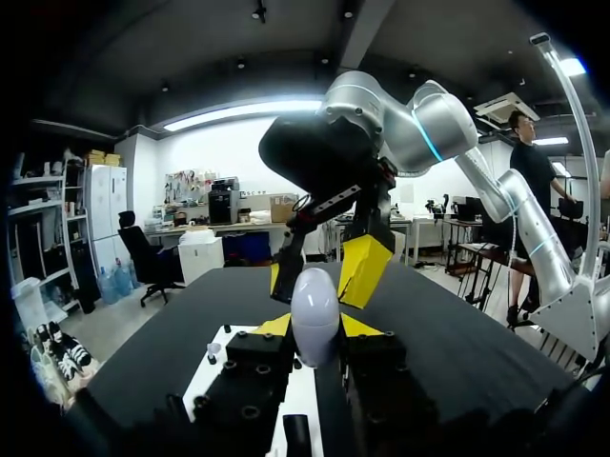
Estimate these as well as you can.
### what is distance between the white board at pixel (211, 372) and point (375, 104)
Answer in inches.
16.3

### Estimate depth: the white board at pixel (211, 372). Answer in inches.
7.6

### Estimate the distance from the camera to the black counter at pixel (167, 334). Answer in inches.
10.3

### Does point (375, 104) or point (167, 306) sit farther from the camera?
point (167, 306)

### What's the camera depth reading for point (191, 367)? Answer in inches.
7.9

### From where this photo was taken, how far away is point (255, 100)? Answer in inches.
88.7

